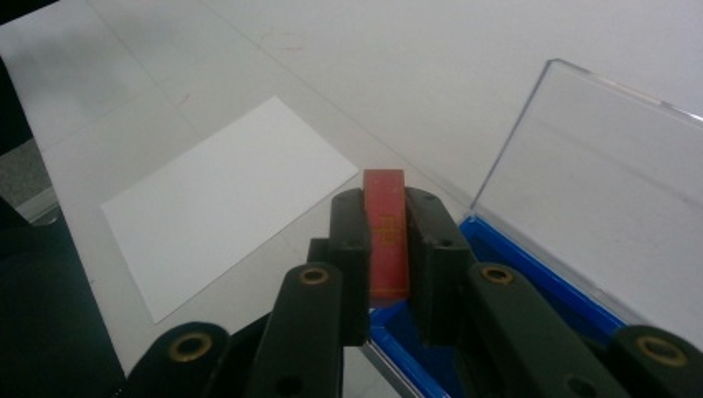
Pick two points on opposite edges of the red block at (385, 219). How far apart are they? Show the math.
True size ≈ 3.9 cm
Opposite edges: (383, 170), (390, 303)
Size in the image = √((390 − 383)² + (303 − 170)²) = 133 px
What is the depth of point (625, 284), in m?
0.175
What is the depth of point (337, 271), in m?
0.074
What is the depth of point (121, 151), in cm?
27.7
